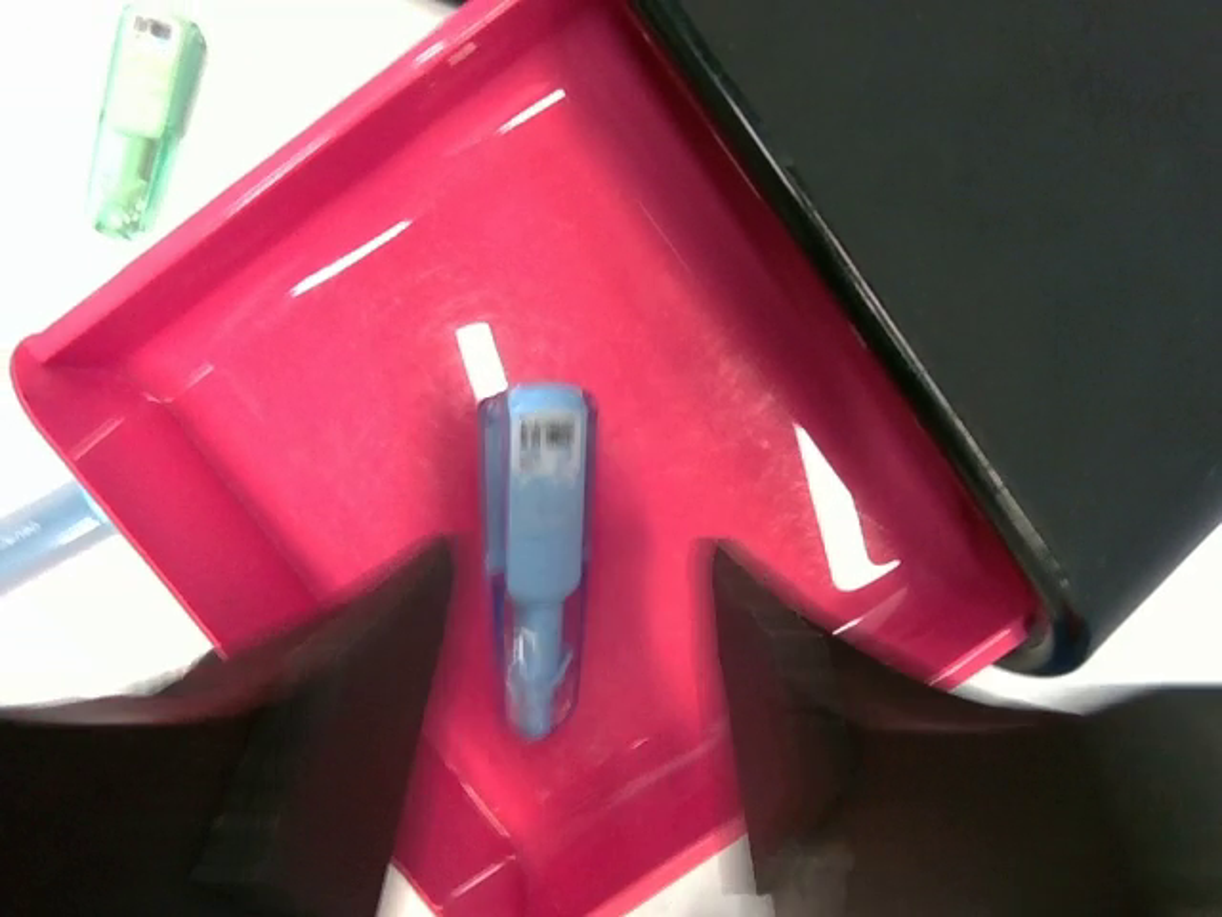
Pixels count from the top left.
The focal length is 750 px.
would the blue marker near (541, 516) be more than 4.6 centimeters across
No.
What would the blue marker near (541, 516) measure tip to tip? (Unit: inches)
3.4 inches.
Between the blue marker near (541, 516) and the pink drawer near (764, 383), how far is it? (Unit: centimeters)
6.1 centimeters.
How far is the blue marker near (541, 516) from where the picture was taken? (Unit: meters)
0.167 meters.
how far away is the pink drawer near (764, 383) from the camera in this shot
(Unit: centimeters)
17.6 centimeters.
